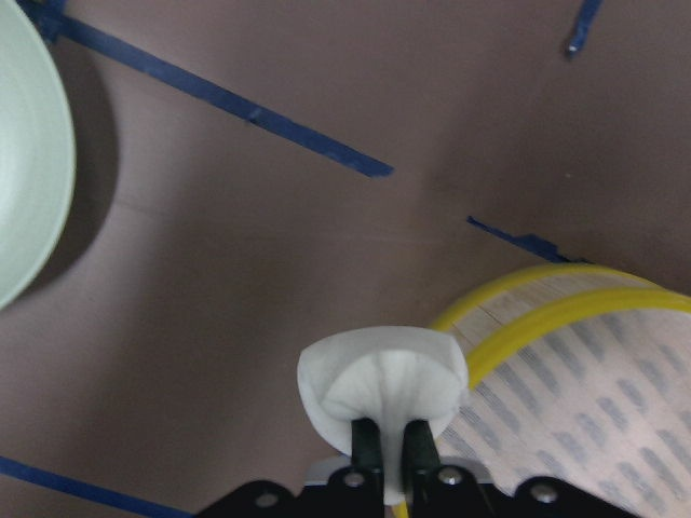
In this image, the depth of the spot at pixel 505,421 is roughly 26.0 cm.
Between the spot at pixel 57,488 and the spot at pixel 356,403, the lens is nearest to the spot at pixel 356,403.
From the viewpoint of this photo, the spot at pixel 218,242 is 27.1 cm away.
The distance from the spot at pixel 505,421 to the spot at pixel 10,254 is 26.4 cm.
The spot at pixel 10,254 lies at roughly 24.7 cm from the camera.
Judging by eye, the spot at pixel 139,212 is 26.3 cm from the camera.
In this image, the depth of the spot at pixel 384,228 is roughly 28.0 cm.
